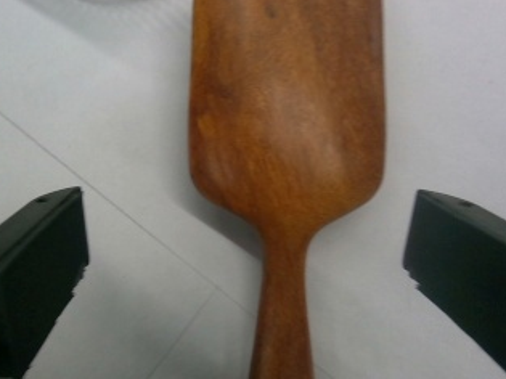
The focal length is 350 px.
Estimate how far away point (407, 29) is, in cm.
19.6
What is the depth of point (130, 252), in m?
0.170
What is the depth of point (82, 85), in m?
0.196
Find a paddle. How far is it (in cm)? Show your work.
Location: (286, 130)
Opposite edges: (196, 186), (378, 186)
Size in the image = 378 - 196 = 182 px
Real size ≈ 7.3 cm
Distance = focal length × real size / size in the image = 350 × 7.3 / 182 = 14.0 cm
